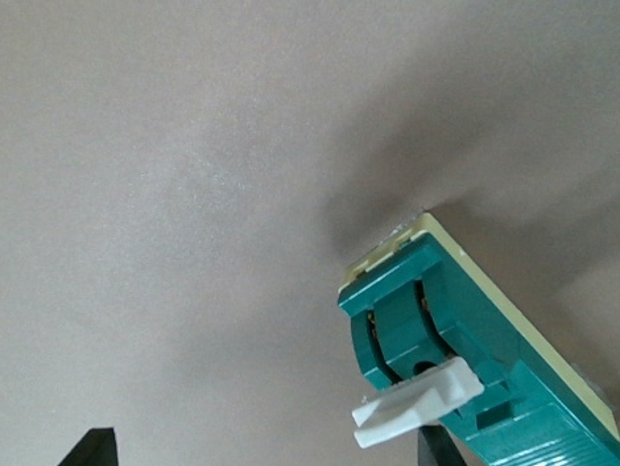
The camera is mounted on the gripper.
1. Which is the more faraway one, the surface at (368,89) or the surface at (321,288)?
surface at (321,288)
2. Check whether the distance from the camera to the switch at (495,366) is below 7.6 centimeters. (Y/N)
N
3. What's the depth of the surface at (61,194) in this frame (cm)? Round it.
23
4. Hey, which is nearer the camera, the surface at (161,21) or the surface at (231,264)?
surface at (161,21)
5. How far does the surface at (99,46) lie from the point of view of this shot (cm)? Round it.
19
